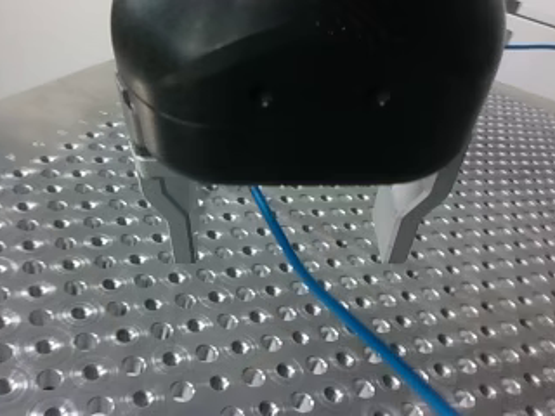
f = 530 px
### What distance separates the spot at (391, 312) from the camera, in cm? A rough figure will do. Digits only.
25

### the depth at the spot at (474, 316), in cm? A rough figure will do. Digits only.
27

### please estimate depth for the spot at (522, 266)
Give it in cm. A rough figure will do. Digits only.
32

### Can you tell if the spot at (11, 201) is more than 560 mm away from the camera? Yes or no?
no

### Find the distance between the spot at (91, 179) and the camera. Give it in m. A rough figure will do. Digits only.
0.27

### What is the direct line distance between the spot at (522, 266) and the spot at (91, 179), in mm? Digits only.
253

